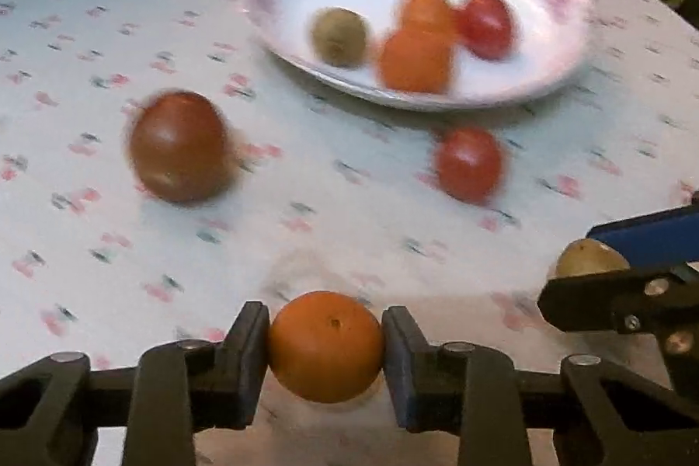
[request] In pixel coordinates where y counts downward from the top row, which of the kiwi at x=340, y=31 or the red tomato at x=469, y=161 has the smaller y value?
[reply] the kiwi
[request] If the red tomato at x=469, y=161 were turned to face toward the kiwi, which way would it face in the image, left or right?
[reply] left
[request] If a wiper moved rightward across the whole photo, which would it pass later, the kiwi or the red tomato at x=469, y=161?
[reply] the red tomato
